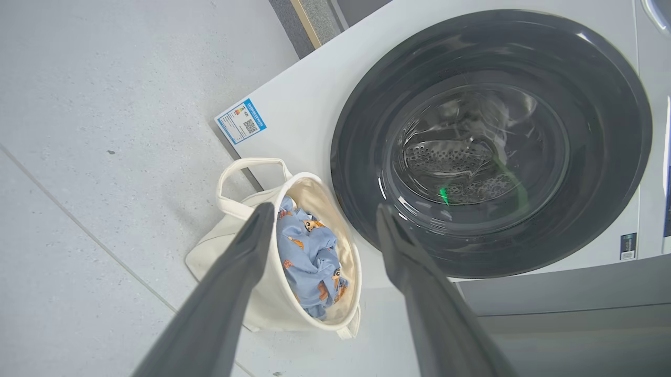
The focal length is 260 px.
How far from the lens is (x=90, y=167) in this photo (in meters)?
0.37

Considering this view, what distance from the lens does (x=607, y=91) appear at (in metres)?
0.32

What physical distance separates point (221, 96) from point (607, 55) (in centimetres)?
70.2

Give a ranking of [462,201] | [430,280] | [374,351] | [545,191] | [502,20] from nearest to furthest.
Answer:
1. [430,280]
2. [502,20]
3. [545,191]
4. [462,201]
5. [374,351]

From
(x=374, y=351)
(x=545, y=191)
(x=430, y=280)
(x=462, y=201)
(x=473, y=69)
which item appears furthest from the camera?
(x=374, y=351)

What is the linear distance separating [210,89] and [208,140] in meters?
0.14

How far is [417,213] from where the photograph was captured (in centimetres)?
56.6

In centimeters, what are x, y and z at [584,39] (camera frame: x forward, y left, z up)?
(29.6, -30.7, 18.1)

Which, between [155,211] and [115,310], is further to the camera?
[155,211]

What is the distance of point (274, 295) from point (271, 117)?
32.9 cm

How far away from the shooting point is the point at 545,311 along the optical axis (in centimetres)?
188.7

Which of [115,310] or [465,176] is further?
[465,176]

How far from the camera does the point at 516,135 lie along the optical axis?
1.406ft

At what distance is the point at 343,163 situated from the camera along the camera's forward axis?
0.49m

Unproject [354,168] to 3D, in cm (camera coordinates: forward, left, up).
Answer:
(49.4, -3.9, 3.1)

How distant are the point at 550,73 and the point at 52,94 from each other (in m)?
0.70

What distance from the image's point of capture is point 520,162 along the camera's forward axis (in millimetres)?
449

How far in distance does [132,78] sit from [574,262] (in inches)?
36.39

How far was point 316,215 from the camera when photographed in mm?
582

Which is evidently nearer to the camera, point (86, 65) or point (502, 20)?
point (502, 20)

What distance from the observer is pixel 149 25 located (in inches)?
20.05

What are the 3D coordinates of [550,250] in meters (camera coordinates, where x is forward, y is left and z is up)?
(0.460, -0.397, -0.120)

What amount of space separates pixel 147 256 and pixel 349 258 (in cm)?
39.1
